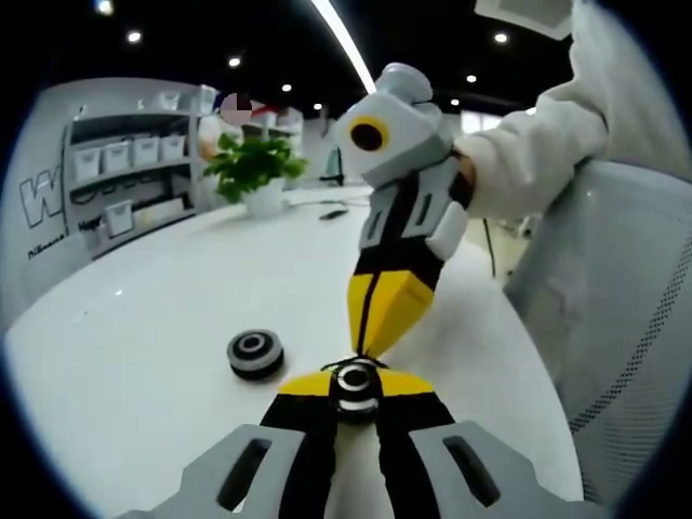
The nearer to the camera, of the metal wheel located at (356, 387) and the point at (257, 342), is the metal wheel located at (356, 387).
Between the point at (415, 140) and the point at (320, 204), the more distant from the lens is the point at (320, 204).
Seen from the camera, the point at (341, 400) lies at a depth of 11.1 cm.
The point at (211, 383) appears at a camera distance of 13.1 cm.
